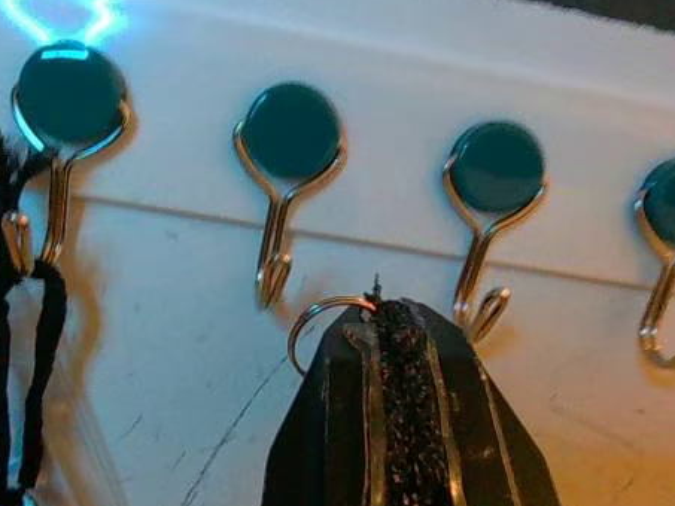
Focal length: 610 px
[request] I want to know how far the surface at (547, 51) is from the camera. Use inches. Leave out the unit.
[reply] 4.8
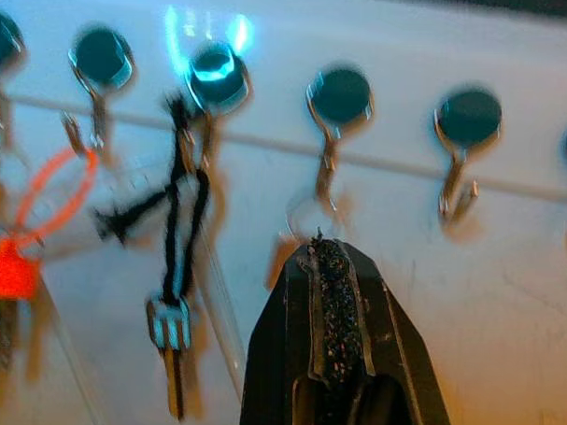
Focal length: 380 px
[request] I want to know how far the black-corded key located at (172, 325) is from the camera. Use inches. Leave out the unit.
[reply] 5.1
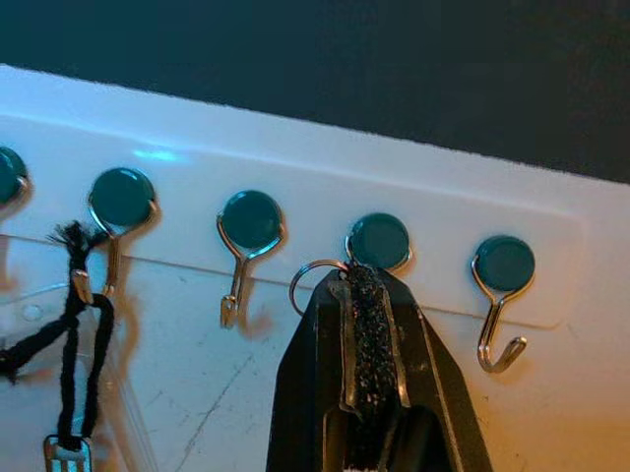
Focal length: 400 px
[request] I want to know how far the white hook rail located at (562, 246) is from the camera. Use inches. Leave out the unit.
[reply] 5.1
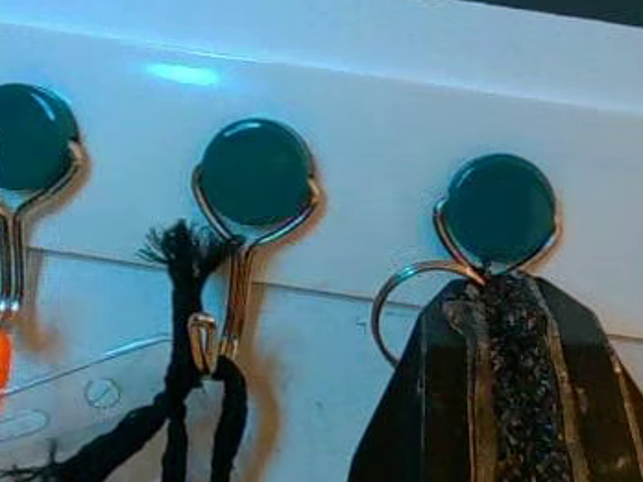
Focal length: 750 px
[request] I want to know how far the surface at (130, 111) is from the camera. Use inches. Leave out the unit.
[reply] 5.3
